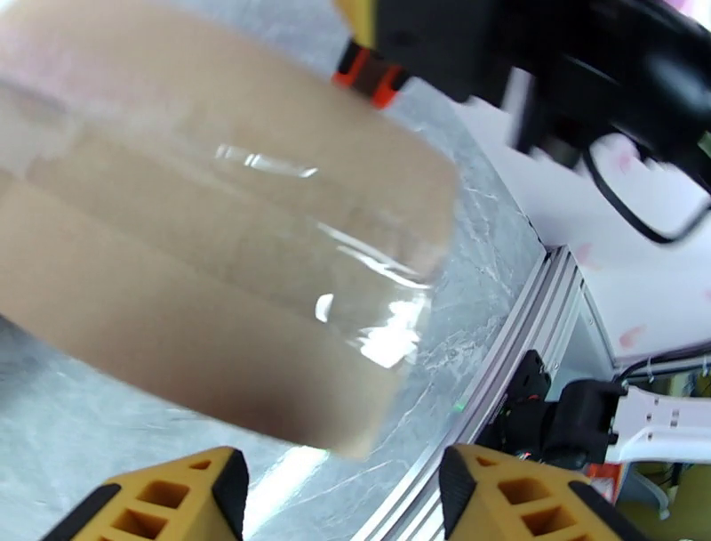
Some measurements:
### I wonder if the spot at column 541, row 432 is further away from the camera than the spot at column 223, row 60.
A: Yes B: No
A

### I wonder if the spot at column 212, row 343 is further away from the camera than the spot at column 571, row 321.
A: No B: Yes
A

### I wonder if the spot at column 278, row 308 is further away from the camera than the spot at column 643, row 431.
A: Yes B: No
B

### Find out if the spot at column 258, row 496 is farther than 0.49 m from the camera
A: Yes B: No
B

